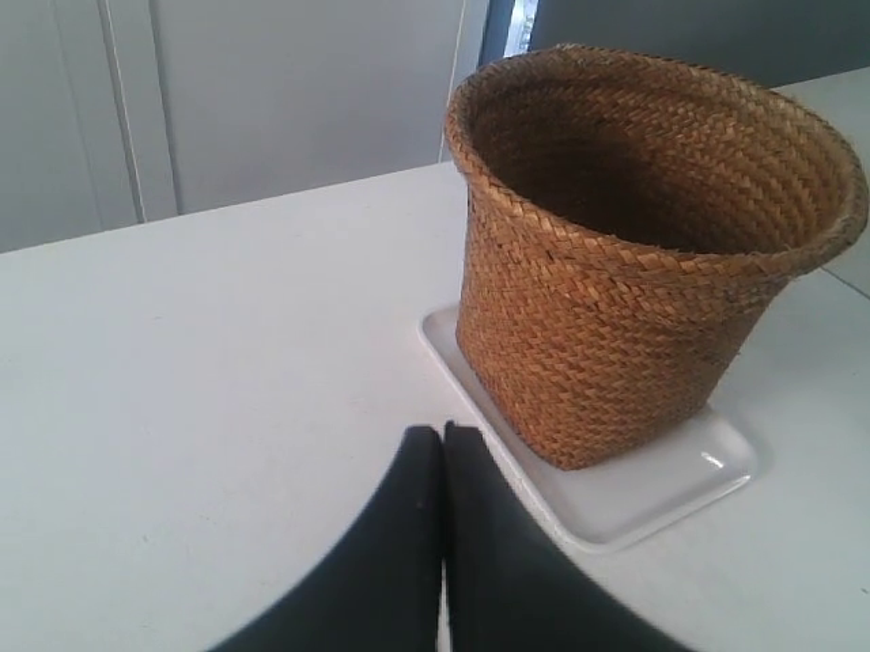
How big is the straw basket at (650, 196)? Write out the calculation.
Physical size: about 29.1 cm
Edge pixels: (471, 364), (737, 77)
Size in pixels = sqrt((737 - 471)^2 + (364 - 77)^2) = 391 px
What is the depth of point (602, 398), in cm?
43.2
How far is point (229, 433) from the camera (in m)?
0.497
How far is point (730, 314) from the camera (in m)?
0.371
